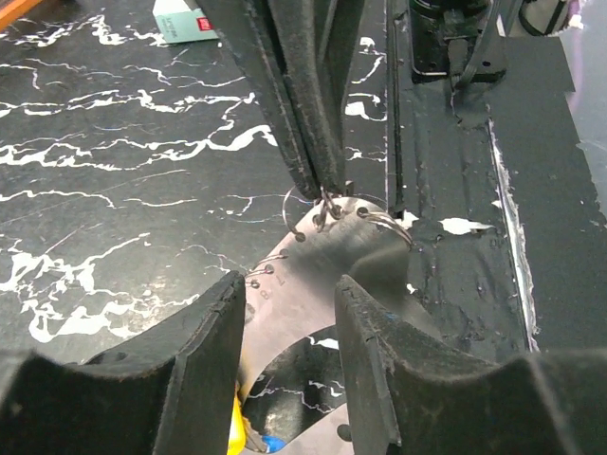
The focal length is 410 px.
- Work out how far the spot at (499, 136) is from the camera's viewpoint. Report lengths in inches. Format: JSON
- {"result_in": 11.2}
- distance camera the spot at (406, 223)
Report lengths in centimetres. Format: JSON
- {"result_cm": 26.0}
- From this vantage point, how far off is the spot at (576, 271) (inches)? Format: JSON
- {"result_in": 9.0}
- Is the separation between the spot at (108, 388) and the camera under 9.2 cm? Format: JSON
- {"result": true}
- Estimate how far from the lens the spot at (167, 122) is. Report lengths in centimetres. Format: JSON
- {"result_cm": 32.6}
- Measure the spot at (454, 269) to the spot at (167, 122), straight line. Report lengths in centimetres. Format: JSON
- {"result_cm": 24.0}
